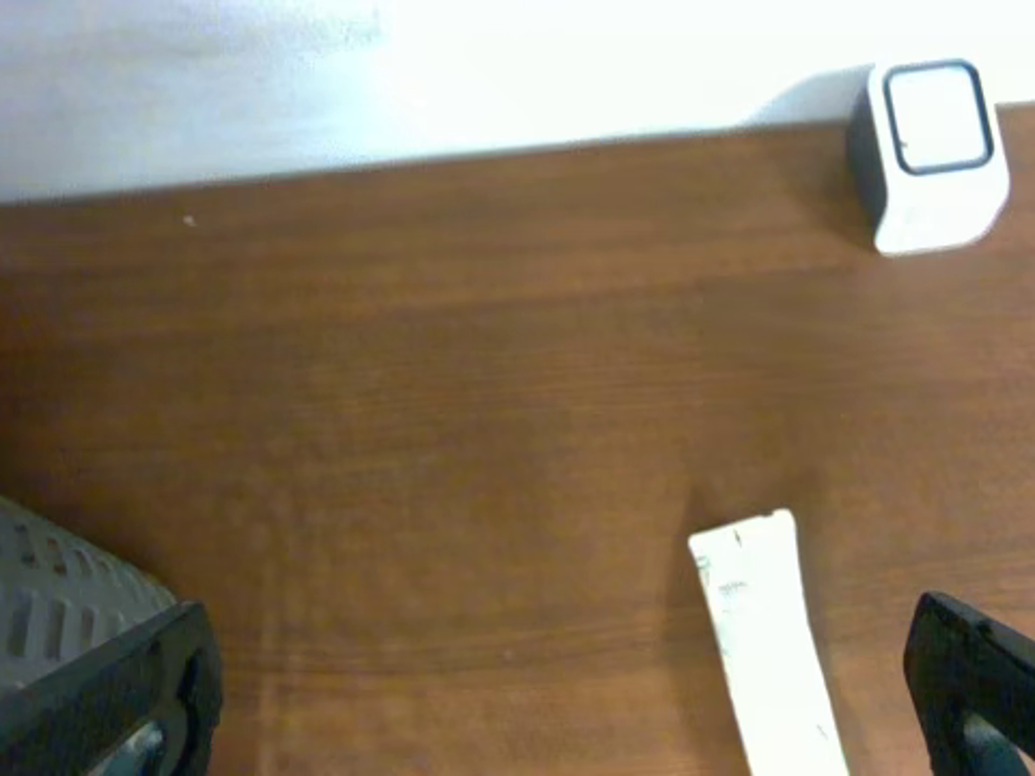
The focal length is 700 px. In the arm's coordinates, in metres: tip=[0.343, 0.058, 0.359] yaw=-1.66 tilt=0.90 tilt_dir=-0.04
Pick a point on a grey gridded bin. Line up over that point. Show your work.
Grey gridded bin: at (1, 596)
Where the gripper would land: (594, 701)
Gap right in the picture ≈ -0.234 m
Gap up in the picture ≈ 0.031 m
Picture right, in the arm's axes = (cos(yaw), sin(yaw)) = (cos(-1.66), sin(-1.66)) = (-0.089, -0.996)
Picture up, in the arm's axes = (-sin(yaw), cos(yaw)) = (0.996, -0.089)
Move = gap right × picture right + gap up × picture up = -0.234 × (-0.089, -0.996) + 0.031 × (0.996, -0.089) = (0.052, 0.230) m
Target = tip + move = (0.343, 0.058) + (0.052, 0.230) = (0.395, 0.288) m
Length of the move = √(0.052² + 0.230²) = 0.236 m
Lined up already (within 0.02 m)? 0.236 ≥ 0.02, so no
